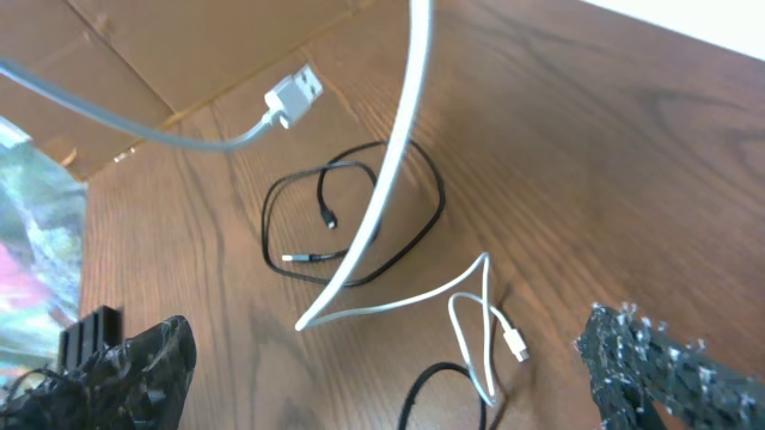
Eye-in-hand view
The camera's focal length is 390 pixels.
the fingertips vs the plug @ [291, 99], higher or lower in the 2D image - Lower.
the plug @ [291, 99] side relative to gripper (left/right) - Left.
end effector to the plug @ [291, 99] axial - 8 centimeters.
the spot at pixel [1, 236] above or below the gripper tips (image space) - Above.
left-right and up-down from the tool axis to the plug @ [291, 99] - Left by 3 centimeters; up by 5 centimeters.
